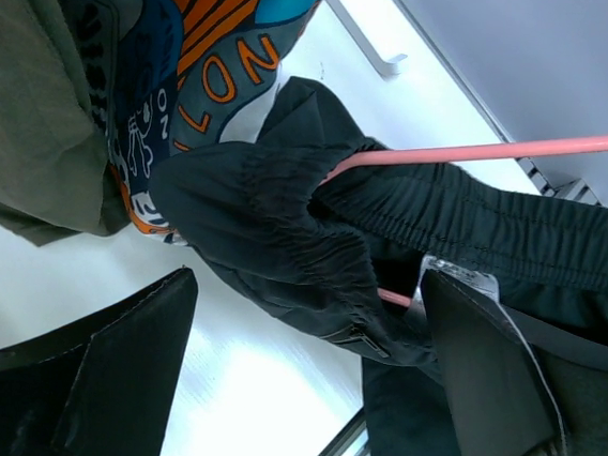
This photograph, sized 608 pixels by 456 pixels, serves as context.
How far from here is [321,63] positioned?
48.7cm

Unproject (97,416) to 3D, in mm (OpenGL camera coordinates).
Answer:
(-42, -38, -85)

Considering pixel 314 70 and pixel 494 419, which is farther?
pixel 314 70

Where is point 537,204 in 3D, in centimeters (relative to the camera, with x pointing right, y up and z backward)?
(10.5, 1.0, -18.4)

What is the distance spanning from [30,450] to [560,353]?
93 millimetres

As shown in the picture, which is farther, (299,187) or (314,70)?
(314,70)

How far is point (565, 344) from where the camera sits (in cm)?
8.3

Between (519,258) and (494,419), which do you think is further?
(519,258)

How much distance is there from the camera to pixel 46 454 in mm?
70

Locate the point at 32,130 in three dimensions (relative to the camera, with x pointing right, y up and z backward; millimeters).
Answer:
(-108, 39, -168)

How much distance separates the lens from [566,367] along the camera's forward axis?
68 millimetres

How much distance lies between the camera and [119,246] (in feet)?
1.164

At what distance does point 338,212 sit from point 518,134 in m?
0.547

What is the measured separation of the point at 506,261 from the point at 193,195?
138 millimetres

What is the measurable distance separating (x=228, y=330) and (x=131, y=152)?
6.61 inches

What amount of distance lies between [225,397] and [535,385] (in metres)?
0.314

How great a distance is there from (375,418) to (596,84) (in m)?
0.483

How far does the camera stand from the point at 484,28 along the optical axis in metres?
0.566

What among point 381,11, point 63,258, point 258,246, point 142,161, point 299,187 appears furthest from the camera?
point 381,11

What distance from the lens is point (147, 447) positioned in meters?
0.109

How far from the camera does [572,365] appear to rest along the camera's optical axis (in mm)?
68

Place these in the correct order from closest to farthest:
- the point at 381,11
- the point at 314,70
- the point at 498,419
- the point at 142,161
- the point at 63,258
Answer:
1. the point at 498,419
2. the point at 142,161
3. the point at 63,258
4. the point at 314,70
5. the point at 381,11

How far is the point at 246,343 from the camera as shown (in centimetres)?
36.7
